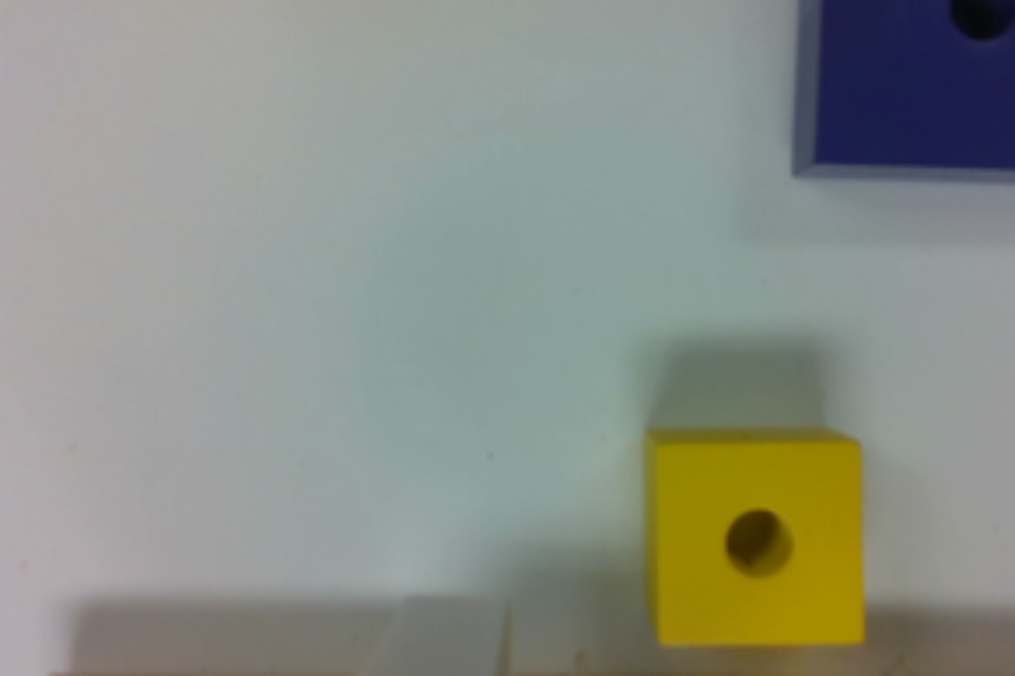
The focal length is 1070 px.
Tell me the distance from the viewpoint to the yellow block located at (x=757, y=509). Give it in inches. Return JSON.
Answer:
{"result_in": 10.4}
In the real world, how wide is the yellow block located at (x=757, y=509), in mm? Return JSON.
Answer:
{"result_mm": 51}
